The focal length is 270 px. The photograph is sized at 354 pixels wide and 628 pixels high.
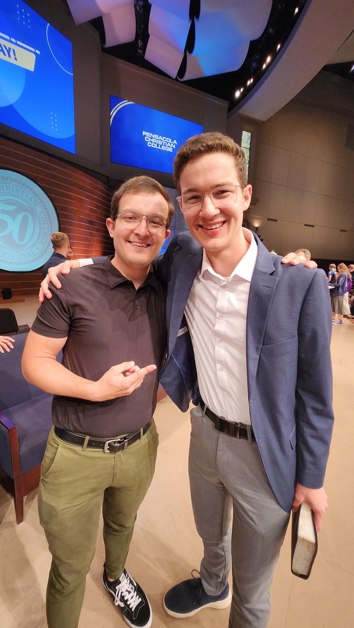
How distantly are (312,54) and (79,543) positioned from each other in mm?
11171

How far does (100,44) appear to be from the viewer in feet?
25.1

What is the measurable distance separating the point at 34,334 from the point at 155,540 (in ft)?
5.46

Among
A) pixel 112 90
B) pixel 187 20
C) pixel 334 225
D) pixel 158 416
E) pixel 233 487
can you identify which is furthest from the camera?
pixel 334 225

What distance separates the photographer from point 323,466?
0.98 m

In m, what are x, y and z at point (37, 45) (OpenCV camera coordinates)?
(-2.91, -5.62, 5.66)

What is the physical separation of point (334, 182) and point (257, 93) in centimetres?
740

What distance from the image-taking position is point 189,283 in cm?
115

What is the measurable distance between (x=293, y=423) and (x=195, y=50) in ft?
33.3

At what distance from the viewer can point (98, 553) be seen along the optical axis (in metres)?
1.71

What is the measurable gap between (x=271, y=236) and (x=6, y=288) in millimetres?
11747

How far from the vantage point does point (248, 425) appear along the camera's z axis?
106 centimetres

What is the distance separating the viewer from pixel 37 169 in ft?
19.3

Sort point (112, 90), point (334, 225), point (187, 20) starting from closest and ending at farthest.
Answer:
1. point (187, 20)
2. point (112, 90)
3. point (334, 225)

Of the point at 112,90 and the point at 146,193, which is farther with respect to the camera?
the point at 112,90

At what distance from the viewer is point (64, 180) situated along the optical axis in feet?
21.4

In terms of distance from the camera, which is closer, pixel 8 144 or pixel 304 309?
pixel 304 309

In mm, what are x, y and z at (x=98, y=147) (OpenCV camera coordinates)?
(-2253, -4799, 7824)

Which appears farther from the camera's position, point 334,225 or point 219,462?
point 334,225

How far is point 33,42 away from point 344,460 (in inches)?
349

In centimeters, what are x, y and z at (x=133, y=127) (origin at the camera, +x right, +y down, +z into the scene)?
(-140, -600, 872)

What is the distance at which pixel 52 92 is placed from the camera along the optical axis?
6.11m

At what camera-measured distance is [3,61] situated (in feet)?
16.8
